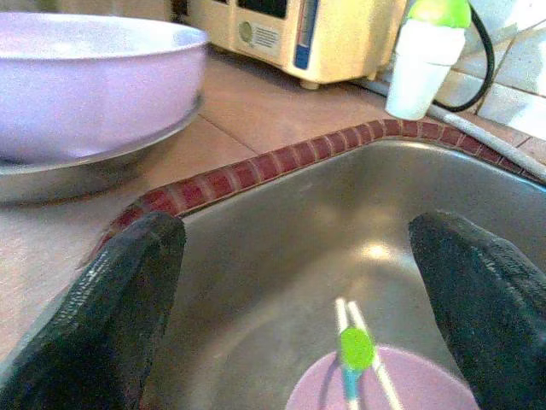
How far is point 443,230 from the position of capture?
0.278 feet

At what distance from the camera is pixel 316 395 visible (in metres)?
0.211

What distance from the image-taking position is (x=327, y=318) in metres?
0.302

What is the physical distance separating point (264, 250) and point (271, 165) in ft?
0.222

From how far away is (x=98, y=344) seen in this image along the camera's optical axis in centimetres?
5.6

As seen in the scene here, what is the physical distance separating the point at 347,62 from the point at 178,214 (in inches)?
9.10

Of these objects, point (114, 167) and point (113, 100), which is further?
point (114, 167)

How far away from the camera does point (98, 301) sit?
5.9 centimetres

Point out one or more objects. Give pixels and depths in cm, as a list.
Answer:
- lilac disc [409,392]: 22.2 cm
- green clip [355,350]: 23.4 cm

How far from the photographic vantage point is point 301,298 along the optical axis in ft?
0.997

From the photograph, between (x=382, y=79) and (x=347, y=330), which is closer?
(x=347, y=330)

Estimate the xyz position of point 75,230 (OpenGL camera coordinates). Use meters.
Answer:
(-0.092, -0.014, -0.160)

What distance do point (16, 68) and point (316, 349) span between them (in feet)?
0.853

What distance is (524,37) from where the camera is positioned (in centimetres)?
32.4

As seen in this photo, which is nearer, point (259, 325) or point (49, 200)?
point (49, 200)

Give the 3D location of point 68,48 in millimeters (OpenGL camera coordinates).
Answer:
(-135, 100, -225)

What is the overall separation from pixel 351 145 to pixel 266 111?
80mm

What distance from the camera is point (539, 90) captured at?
1.076ft
